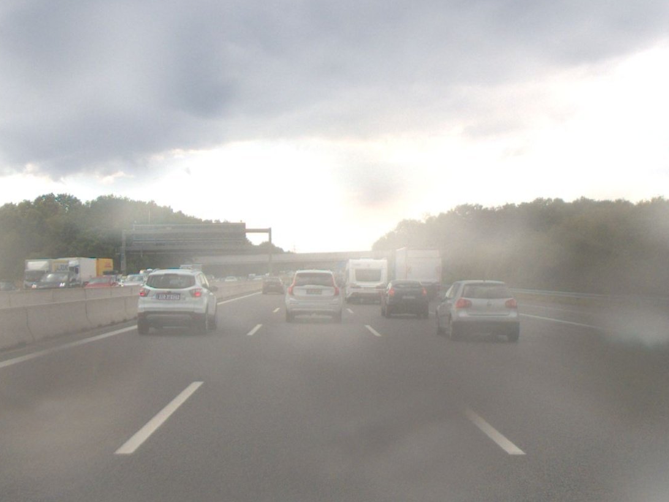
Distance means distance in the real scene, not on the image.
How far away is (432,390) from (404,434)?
366 cm

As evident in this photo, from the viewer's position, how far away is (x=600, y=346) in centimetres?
2312

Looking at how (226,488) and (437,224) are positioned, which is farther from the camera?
(437,224)

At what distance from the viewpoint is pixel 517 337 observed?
77.9 ft

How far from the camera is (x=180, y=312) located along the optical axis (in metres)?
24.1

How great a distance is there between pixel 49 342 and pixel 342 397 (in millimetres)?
12117

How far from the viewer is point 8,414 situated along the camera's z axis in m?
11.1

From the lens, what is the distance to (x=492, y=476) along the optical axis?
7.74 m

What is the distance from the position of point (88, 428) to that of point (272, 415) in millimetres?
2138

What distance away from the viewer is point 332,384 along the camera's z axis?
14397mm

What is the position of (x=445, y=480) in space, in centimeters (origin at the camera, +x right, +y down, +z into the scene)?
(86, 169, 764)

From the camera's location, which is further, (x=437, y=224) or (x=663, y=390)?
(x=437, y=224)

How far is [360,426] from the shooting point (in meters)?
10.3

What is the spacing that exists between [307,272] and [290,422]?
858 inches

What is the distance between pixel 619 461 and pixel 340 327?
23.4 metres

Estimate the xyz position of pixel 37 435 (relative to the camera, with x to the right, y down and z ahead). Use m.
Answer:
(-2.84, 1.68, 9.38)

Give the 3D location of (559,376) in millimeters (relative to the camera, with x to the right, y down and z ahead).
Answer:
(3559, 1892, 15603)

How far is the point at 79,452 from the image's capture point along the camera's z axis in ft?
28.3

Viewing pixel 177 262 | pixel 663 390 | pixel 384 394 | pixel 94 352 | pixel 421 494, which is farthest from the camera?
pixel 177 262

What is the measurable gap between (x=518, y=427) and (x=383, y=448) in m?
2.00

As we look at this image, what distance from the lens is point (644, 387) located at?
46.7 ft

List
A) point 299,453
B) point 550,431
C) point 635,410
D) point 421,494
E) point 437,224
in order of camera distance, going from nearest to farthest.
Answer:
point 421,494 → point 299,453 → point 550,431 → point 635,410 → point 437,224

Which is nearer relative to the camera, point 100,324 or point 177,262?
point 177,262
